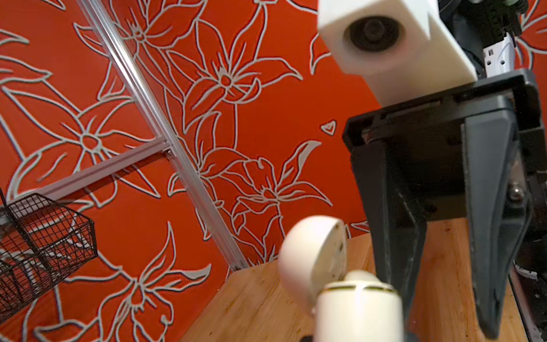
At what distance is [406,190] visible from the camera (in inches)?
6.62

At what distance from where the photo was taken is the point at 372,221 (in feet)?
0.465

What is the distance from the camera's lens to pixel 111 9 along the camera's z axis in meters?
0.933

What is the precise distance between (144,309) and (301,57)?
63.7 cm

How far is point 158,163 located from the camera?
0.964m

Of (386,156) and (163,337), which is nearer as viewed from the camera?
(386,156)

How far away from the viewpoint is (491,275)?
10.3 cm

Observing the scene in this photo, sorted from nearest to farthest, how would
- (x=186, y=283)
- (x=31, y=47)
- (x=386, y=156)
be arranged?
1. (x=386, y=156)
2. (x=31, y=47)
3. (x=186, y=283)

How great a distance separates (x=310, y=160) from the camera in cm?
85.6

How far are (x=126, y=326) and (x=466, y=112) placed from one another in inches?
32.41

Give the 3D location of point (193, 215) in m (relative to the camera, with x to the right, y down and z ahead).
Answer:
(-0.208, 0.115, 1.006)

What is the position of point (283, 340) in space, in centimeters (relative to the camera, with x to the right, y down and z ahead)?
(2.6, 28.5, 60.5)

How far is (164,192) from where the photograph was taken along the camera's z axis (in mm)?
956

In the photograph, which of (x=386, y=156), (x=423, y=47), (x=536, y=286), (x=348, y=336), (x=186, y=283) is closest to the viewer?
(x=348, y=336)

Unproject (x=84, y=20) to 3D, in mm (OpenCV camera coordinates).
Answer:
(-434, -341, 917)

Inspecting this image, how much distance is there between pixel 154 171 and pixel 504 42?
2.873 ft

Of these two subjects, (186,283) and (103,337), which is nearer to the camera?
(103,337)

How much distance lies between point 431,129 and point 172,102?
899 millimetres

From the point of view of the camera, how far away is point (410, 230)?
0.542 ft

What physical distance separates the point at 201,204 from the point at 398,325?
38.50 inches

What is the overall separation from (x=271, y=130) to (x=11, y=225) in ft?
1.648

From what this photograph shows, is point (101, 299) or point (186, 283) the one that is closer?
point (101, 299)

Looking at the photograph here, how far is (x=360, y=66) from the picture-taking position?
0.420 ft
